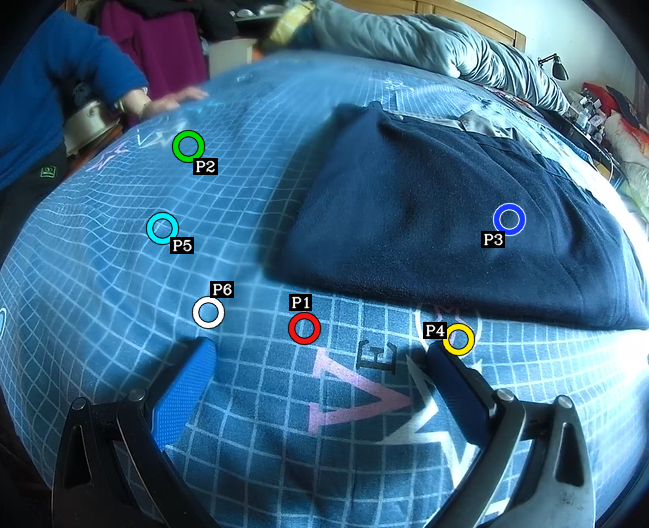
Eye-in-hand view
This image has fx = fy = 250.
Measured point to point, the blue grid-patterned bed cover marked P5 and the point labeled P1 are 12.0 cm apart.
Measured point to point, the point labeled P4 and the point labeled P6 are 13.5 cm apart.
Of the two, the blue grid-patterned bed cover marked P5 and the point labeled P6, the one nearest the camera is the point labeled P6.
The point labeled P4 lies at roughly 12.1 cm from the camera.
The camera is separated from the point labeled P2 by 21.9 cm.
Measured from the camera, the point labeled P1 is 12.1 cm away.
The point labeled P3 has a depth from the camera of 15.0 cm.
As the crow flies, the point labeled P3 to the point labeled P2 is 30.9 cm.
